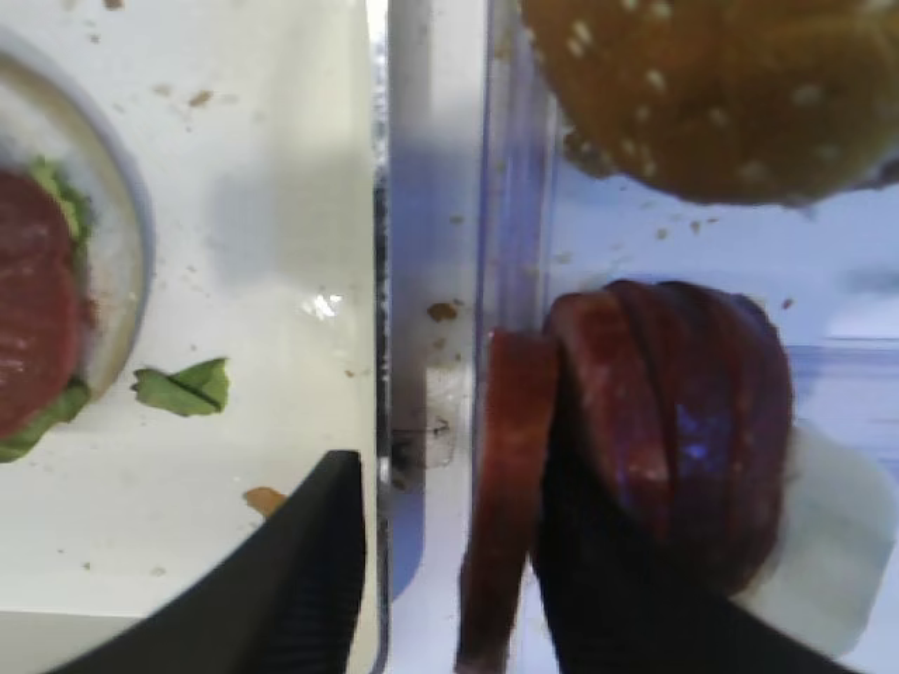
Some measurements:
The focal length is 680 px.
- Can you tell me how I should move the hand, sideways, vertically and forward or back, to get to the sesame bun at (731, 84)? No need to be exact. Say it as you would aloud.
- right by three centimetres / up by seven centimetres / back by two centimetres
